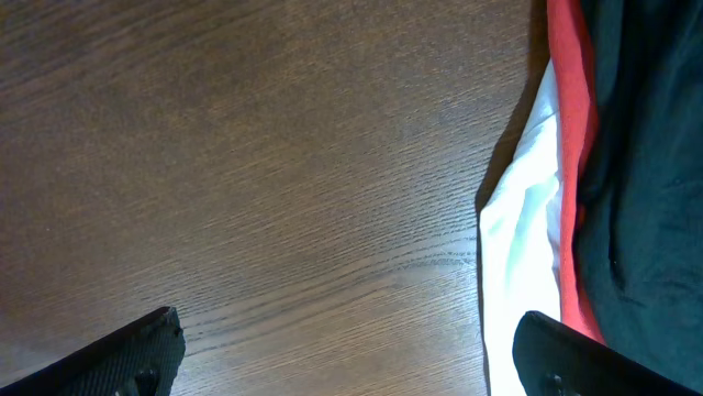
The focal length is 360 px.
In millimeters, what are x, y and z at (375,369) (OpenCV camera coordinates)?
(19, 121, 249)

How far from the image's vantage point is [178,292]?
0.224 meters

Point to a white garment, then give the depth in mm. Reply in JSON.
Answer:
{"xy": [522, 252], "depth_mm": 220}

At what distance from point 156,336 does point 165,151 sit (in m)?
0.141

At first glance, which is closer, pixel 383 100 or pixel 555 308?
pixel 383 100

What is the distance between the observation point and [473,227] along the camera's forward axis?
0.219 meters

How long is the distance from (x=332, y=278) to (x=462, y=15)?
0.166 meters

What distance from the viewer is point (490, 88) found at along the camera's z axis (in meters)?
0.194

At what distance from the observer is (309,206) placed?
210 mm

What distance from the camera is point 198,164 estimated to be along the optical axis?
7.89 inches

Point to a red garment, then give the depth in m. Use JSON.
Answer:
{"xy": [566, 132], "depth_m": 0.186}

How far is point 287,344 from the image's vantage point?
9.43 inches

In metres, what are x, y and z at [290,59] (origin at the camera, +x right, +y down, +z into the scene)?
(-0.030, -0.071, 0.186)

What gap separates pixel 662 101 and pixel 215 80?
0.219 m

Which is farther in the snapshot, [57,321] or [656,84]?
[57,321]

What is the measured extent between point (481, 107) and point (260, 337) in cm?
19.9

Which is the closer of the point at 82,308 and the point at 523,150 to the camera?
the point at 523,150

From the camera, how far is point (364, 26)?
182mm

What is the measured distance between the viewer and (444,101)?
0.640ft
